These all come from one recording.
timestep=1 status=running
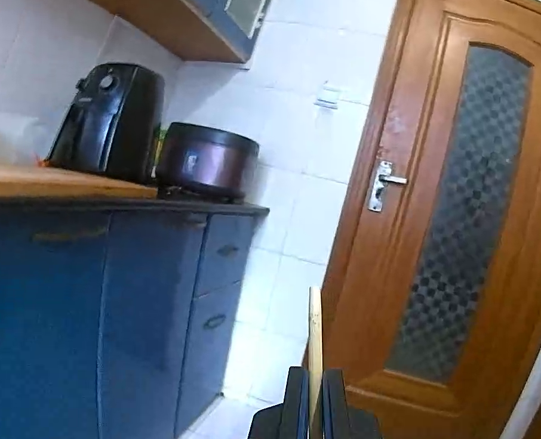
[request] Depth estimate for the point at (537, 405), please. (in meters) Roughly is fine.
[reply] About 0.97 m
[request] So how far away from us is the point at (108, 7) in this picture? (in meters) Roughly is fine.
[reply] About 0.94 m
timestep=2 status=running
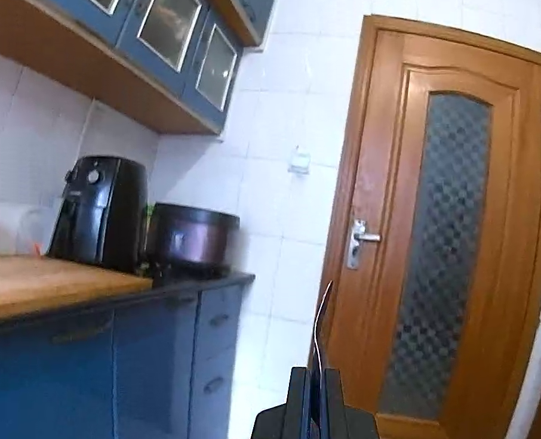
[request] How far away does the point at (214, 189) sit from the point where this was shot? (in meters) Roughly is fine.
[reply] About 1.49 m
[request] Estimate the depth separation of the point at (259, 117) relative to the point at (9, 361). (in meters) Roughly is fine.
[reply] About 1.07 m
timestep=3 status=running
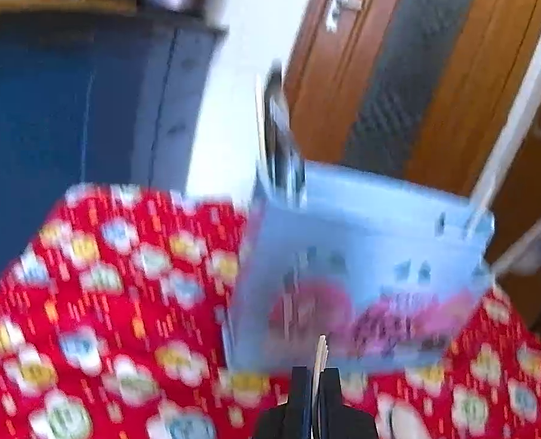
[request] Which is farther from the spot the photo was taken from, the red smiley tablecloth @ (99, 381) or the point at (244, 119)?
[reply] The point at (244, 119)
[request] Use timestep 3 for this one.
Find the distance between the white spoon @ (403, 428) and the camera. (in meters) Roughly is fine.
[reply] About 0.21 m
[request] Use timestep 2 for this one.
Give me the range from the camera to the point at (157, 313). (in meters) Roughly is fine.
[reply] About 0.81 m
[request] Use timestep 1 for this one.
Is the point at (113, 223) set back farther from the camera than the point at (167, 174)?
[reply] No
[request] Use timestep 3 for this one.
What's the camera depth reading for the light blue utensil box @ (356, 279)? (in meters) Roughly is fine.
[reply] About 0.21 m
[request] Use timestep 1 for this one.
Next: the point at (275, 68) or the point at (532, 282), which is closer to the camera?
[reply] The point at (532, 282)
